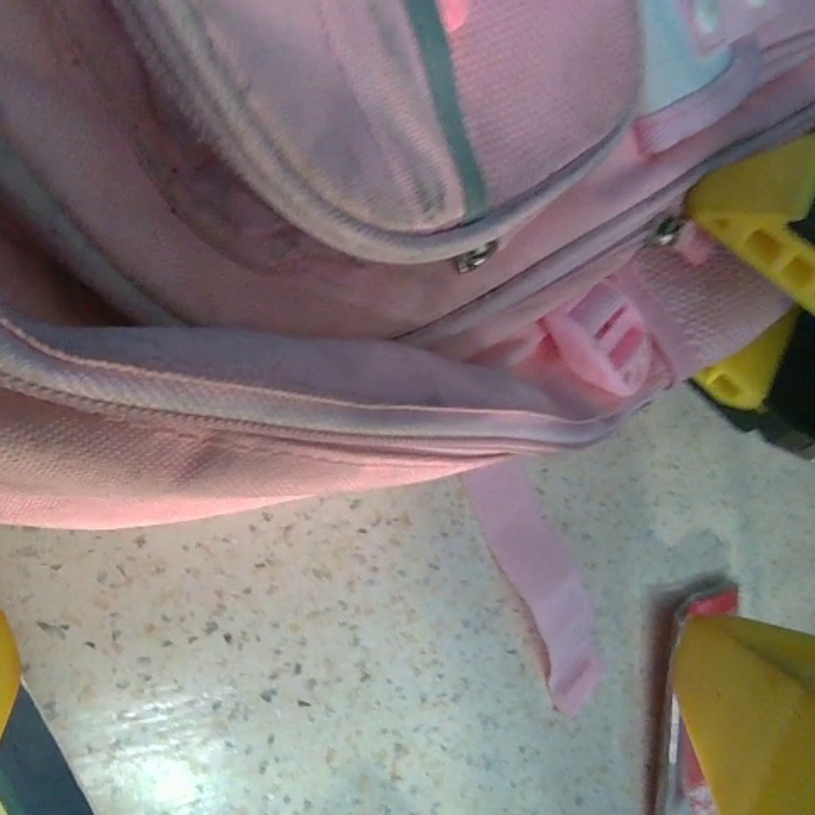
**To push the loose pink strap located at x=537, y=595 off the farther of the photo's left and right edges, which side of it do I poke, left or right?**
right

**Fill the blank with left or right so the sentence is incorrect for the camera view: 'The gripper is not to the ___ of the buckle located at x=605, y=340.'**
left

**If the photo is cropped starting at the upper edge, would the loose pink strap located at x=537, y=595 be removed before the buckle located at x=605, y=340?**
no

